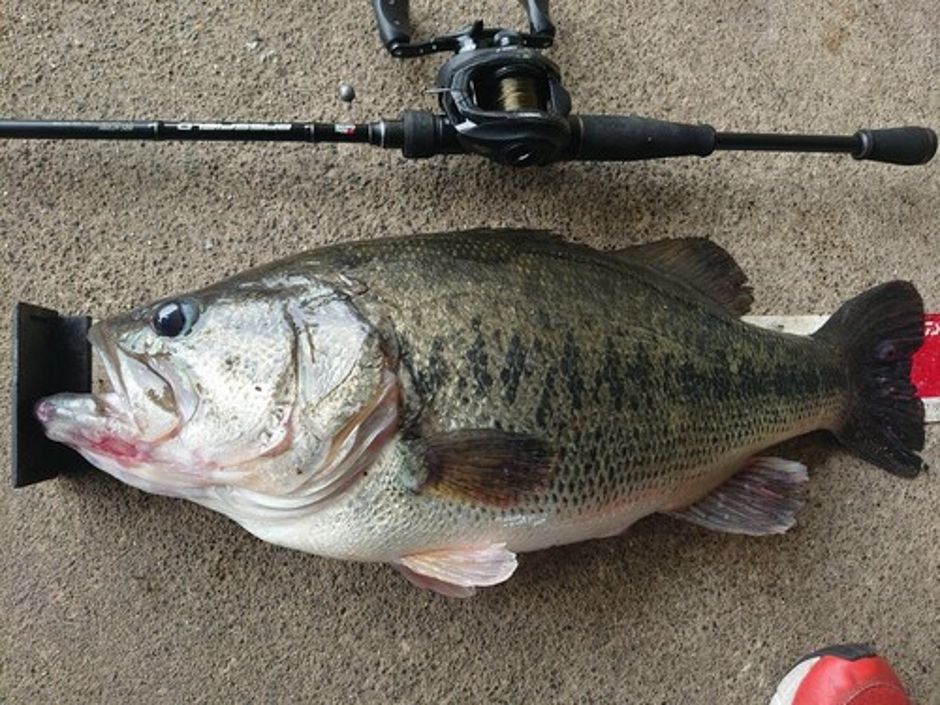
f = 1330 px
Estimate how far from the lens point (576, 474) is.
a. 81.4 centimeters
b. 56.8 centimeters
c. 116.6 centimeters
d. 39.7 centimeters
a
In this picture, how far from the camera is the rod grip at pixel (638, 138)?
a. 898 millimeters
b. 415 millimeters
a
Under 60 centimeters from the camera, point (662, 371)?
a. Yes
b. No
b
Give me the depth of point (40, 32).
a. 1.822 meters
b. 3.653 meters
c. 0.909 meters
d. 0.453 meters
c
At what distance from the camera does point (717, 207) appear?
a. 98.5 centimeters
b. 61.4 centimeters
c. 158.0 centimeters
a
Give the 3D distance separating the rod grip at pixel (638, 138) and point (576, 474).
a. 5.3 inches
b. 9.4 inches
b
